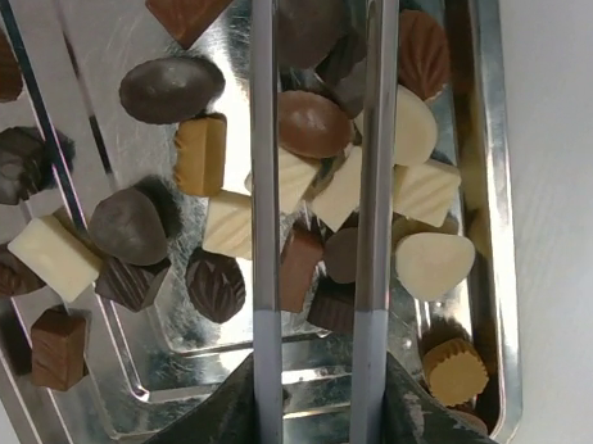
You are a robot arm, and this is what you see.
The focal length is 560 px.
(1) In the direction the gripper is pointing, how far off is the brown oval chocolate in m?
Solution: Along the tool axis, the brown oval chocolate sits beyond the tool tip by 0.109 m.
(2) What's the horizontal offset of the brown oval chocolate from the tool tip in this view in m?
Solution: With respect to the gripper tips, the lateral displacement of the brown oval chocolate is 0.004 m left.
